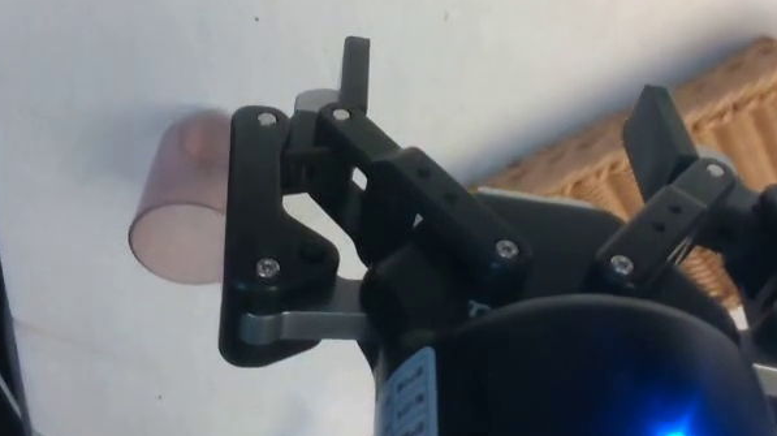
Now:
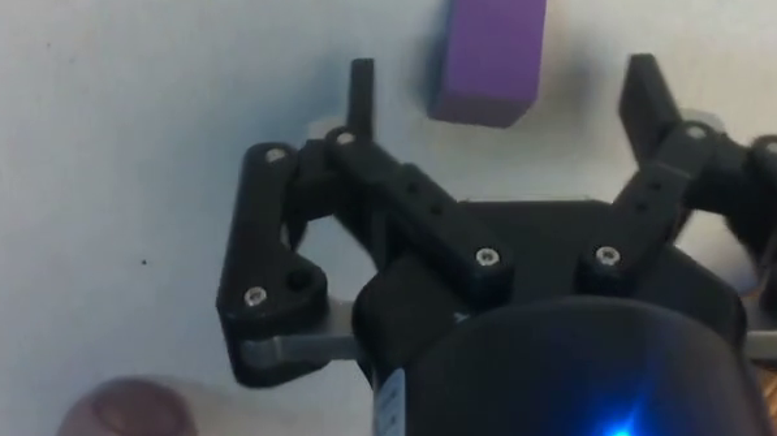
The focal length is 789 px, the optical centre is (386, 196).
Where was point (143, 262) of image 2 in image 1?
[258, 19]
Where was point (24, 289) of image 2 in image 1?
[165, 26]
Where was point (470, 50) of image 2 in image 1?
out of view
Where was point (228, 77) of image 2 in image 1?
out of view
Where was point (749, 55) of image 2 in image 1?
out of view
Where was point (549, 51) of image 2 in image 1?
out of view
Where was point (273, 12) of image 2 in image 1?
out of view
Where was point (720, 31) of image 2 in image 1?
out of view
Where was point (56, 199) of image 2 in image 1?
out of view
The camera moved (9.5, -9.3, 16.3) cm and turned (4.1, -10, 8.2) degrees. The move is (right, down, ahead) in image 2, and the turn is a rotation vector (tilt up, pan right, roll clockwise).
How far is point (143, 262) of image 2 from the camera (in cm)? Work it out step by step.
In image 1: (258, 19)
Lens distortion: small
Corrected for the turn = (258, 19) rotated by (-4.1, 10, -8.2) degrees = (378, 89)
Disparity in x = 378 - 143 = 235 px
Pixels from centre = 378 - 386 = -8 px
Depth = (focal length × move right - pixels from centre × move ahead) / disparity = (789 × 9.5 - (-8) × 16.3) / 235 = (7495.5 - (-130.4)) / 235 = 7625.9 / 235 = 32.5 cm
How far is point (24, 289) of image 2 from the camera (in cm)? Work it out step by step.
In image 1: (165, 26)
Lens distortion: small
Corrected for the turn = (165, 26) rotated by (-4.1, 10, -8.2) degrees = (292, 111)
Disparity in x = 292 - 24 = 268 px
Pixels from centre = 292 - 386 = -94 px
Depth = (focal length × move right - pixels from centre × move ahead) / disparity = (789 × 9.5 - (-94) × 16.3) / 268 = (7495.5 - (-1532.2)) / 268 = 9027.7 / 268 = 33.7 cm
